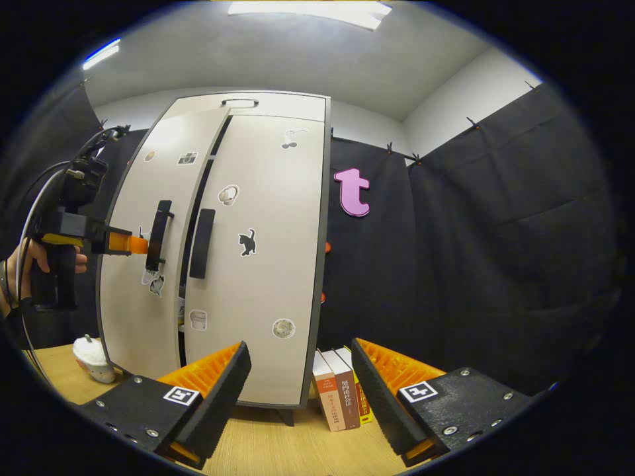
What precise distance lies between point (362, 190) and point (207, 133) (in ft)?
2.66

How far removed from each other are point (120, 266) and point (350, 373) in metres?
0.55

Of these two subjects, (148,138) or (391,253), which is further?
(391,253)

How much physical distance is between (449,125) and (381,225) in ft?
4.49

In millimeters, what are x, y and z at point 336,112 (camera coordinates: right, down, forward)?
(237, -1522, 1884)

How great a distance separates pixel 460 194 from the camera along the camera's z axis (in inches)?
32.19

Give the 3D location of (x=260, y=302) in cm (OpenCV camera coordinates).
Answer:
(-10.9, 14.2, 38.1)

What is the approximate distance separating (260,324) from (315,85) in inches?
96.46

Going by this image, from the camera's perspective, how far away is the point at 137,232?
0.32 meters

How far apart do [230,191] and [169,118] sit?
402 mm

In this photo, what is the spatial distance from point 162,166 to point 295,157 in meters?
0.32

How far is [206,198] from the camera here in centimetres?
40.1

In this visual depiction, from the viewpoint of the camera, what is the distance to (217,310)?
14.16 inches

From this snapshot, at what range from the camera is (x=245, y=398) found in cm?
32.0

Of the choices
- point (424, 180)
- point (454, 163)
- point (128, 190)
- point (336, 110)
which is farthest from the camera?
point (336, 110)

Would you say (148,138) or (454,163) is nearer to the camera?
(148,138)

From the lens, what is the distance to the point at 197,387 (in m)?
0.07

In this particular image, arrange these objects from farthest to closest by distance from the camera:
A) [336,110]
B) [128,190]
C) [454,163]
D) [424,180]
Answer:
[336,110] → [424,180] → [454,163] → [128,190]

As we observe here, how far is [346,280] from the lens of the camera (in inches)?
35.13

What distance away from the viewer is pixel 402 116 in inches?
78.24

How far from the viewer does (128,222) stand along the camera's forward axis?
31.8 cm

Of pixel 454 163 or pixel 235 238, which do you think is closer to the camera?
pixel 235 238

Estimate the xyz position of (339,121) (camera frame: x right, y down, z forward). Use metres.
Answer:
(0.253, -1.331, 1.843)
